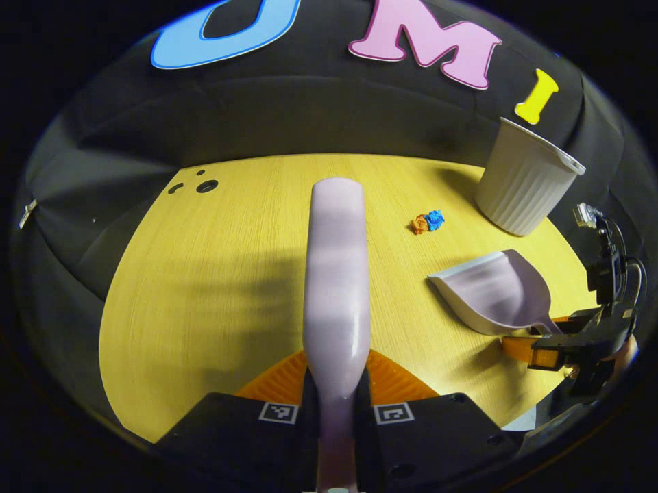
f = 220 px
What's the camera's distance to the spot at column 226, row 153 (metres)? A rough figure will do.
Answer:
0.49 metres
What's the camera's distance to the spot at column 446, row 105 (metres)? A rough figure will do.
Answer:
0.38 metres
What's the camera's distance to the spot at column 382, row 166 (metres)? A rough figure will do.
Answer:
0.52 metres
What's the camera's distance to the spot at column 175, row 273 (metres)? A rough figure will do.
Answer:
0.28 metres
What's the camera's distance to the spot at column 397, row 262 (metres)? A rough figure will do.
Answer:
0.32 metres
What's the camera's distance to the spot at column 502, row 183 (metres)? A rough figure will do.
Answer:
0.34 metres
